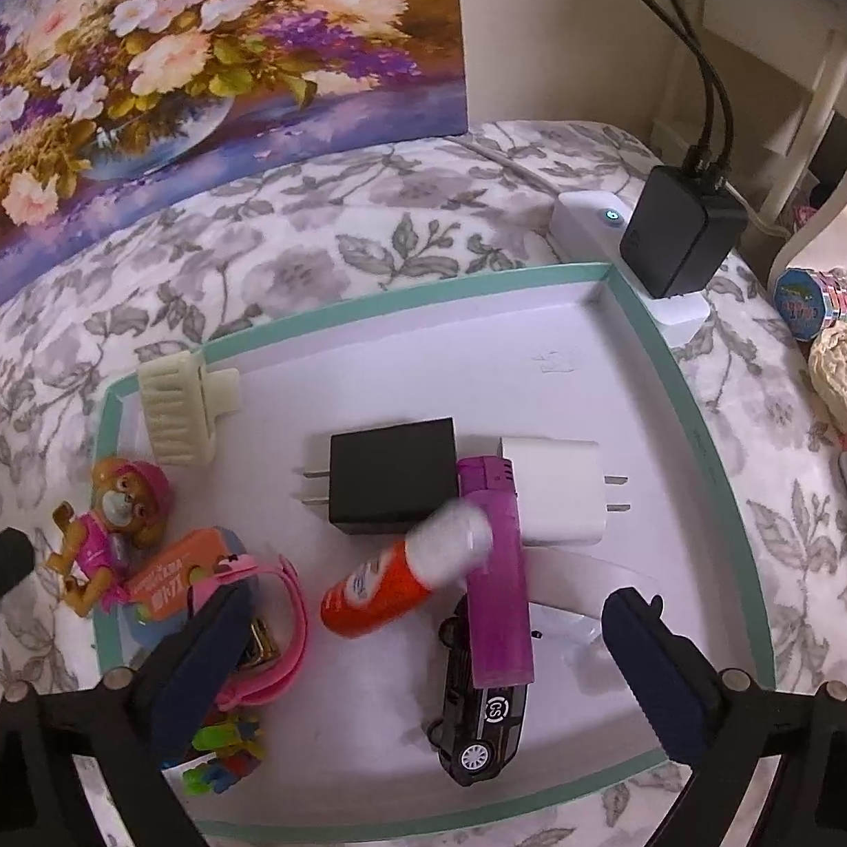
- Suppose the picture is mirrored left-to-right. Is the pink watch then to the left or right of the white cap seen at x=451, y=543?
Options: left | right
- right
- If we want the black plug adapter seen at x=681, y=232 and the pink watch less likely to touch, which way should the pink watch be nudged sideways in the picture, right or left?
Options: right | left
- left
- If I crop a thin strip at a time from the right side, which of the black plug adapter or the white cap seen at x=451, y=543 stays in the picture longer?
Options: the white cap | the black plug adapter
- the white cap
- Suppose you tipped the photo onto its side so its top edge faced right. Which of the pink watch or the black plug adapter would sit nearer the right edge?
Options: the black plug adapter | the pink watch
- the black plug adapter
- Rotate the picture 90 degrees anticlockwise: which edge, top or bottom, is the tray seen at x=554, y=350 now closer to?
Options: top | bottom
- top
